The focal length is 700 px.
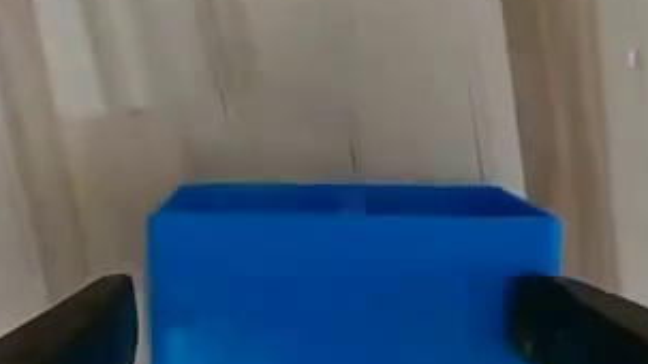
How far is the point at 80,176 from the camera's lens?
13.1 cm

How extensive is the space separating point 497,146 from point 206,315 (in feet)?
0.208

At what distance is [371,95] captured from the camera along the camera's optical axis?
0.131 meters

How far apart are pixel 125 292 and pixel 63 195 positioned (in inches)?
1.71

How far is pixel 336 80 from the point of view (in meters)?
0.130

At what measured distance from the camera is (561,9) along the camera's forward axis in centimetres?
13.0

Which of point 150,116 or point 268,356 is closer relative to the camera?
point 268,356

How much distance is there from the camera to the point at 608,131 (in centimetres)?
13.4

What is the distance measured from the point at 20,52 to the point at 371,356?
0.085 metres

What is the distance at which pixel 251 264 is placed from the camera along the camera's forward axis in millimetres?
106

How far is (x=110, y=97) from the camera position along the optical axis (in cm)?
13.0

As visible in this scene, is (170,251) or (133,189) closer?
(170,251)

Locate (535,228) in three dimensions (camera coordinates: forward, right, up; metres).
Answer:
(0.108, 0.032, -0.007)

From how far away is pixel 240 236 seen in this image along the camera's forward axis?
106 mm

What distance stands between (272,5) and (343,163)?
3.2 cm

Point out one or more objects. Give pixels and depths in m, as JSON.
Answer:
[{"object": "blue block", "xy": [351, 341], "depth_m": 0.108}]

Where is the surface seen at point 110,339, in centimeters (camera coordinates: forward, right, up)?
(9.0, -2.8, -2.1)
